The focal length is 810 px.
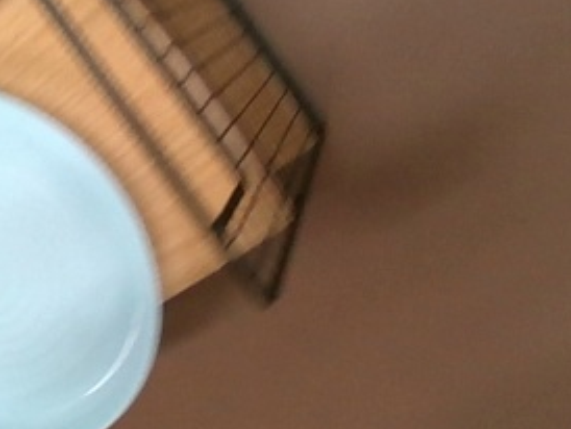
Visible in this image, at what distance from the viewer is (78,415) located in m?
0.35

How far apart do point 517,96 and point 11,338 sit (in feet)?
1.00

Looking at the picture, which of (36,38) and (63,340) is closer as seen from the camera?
(36,38)

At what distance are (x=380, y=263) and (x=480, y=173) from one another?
82 mm

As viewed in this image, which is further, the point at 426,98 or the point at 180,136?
the point at 426,98

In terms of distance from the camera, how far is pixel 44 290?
341 millimetres

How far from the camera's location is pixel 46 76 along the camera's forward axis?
326mm

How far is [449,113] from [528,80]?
0.05 metres

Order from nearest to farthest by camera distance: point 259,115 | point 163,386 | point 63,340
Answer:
point 63,340
point 259,115
point 163,386

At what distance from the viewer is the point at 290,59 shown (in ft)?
1.56

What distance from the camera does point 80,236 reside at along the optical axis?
33.0 centimetres

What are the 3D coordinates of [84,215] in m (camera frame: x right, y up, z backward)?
(-0.083, 0.000, -0.327)

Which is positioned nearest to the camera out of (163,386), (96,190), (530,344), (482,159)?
(96,190)

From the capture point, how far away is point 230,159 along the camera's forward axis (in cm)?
31.8

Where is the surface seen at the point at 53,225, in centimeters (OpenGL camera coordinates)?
(-9.8, -0.5, -33.1)

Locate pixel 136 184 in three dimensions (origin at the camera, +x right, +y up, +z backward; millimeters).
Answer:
(-63, 13, -337)

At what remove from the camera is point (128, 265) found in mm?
330

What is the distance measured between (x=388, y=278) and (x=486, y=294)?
6.0 cm

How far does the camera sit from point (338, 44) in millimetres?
472

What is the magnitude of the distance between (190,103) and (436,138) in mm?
217

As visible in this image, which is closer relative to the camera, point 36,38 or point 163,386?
point 36,38

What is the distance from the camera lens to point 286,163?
455 mm
